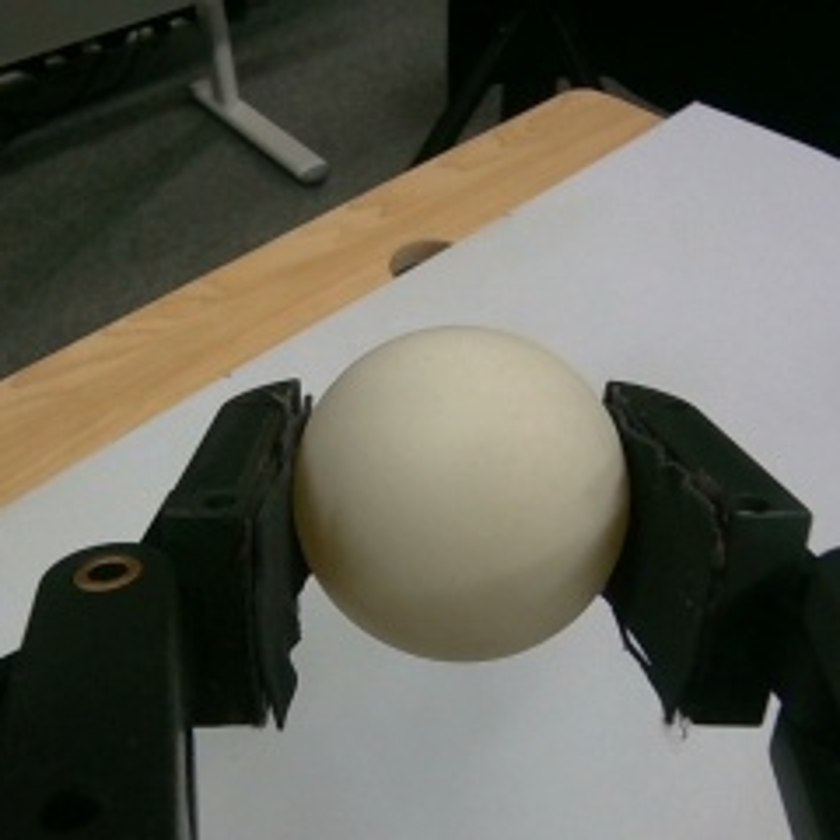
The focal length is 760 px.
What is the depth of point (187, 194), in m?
1.565
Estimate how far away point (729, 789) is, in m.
0.248
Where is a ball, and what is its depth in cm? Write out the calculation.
Location: (460, 474)
Endpoints: (295, 493), (628, 493)
Apparent size = 628 - 295 = 333 px
Real size ≈ 4.0 cm
Depth = focal length × real size / apparent size = 760 × 4.0 / 333 = 9.1 cm
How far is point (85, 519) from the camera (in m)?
0.321
